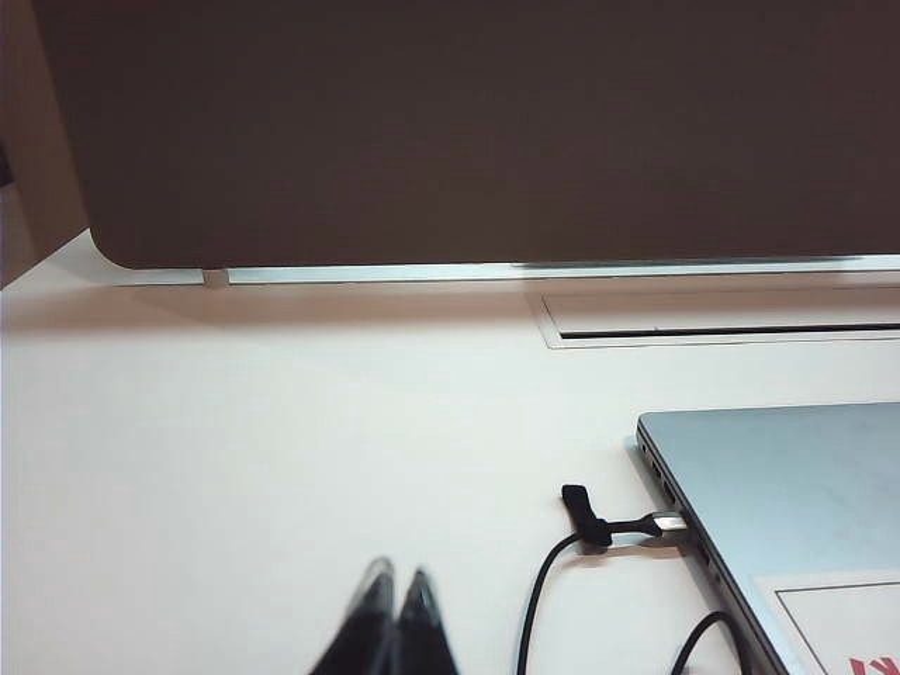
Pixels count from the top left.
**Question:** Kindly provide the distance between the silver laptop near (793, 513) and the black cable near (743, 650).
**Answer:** Approximately 80 millimetres.

